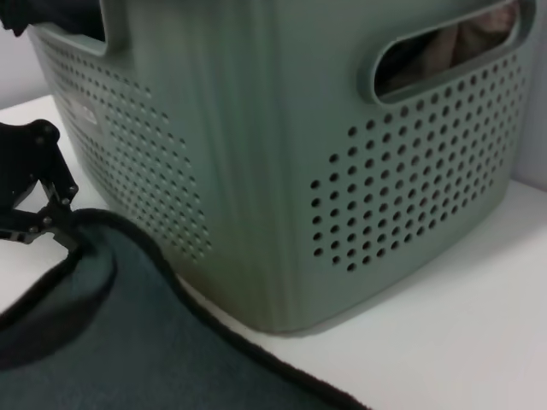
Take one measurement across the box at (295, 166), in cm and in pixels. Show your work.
Actual span ≈ 34.0 cm
Opposite edges: (82, 166), (510, 166)
Span in the image = 510 − 82 = 428 px
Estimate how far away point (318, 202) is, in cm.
25.2
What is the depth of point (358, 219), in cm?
27.1
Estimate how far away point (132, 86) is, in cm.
26.4
